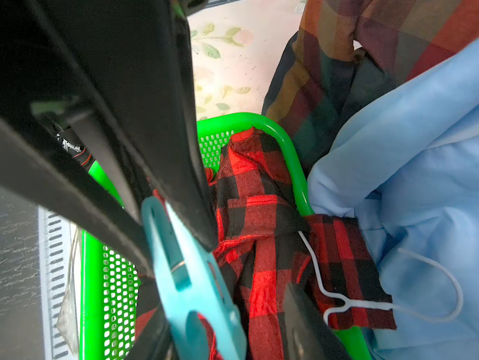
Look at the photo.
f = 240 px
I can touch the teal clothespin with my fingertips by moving 0.011 m left, 0.023 m up and 0.015 m back.
